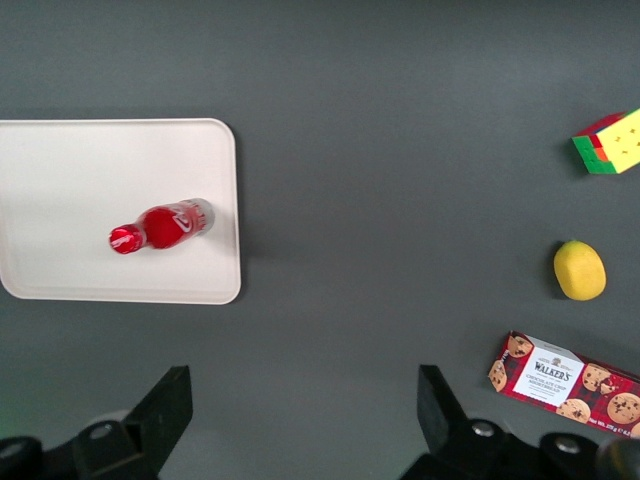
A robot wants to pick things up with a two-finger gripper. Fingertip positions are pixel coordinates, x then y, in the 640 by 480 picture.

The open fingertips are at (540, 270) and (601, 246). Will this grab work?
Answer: Yes

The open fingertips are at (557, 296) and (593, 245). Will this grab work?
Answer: Yes

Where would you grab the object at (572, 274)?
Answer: [[542, 278], [607, 264]]

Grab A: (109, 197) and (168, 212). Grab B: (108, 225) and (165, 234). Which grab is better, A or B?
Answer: B

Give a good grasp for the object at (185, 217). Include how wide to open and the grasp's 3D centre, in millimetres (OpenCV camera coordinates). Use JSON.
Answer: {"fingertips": [[139, 206], [141, 265]], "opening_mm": 65, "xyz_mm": [-202, -4, 419]}

